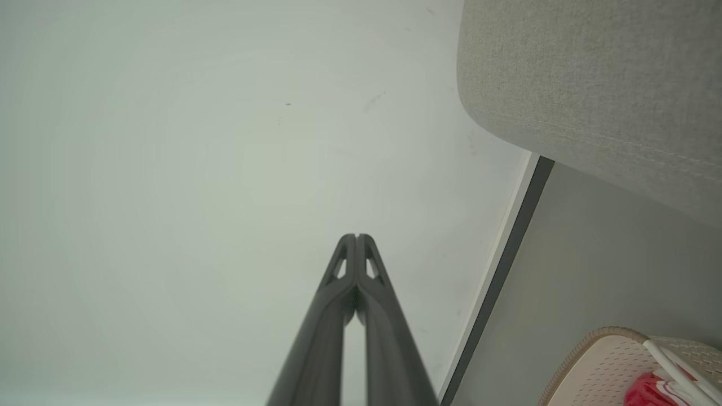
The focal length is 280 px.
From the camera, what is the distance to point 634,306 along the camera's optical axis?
17.20 inches

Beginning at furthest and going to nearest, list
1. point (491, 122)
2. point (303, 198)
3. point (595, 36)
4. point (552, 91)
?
point (303, 198) → point (491, 122) → point (552, 91) → point (595, 36)

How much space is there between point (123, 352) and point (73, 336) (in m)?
0.145

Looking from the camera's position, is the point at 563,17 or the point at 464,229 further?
the point at 464,229

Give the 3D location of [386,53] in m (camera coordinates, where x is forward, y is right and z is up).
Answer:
(0.502, 0.049, 0.318)

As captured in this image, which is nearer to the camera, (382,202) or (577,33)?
(577,33)

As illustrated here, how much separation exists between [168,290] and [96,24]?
59.2 centimetres

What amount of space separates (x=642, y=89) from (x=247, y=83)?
21.87 inches

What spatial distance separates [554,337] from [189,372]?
1053 millimetres

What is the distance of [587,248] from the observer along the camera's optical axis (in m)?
0.534

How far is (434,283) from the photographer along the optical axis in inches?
29.93

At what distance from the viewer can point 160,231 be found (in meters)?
0.638

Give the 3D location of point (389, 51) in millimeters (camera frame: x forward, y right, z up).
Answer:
(500, 54, 322)

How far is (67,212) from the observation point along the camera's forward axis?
59.6 centimetres

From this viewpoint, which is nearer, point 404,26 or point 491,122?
point 491,122

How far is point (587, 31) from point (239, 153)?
1.864ft

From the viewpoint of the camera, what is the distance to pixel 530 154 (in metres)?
0.602

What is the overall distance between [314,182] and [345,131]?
130 millimetres

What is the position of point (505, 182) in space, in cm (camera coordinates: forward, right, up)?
(63.3, 34.0, 9.8)

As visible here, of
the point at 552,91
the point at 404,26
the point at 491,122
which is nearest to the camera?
the point at 552,91

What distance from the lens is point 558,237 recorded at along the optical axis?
23.92 inches

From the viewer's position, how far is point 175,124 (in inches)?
21.06

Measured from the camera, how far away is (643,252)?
0.428 metres
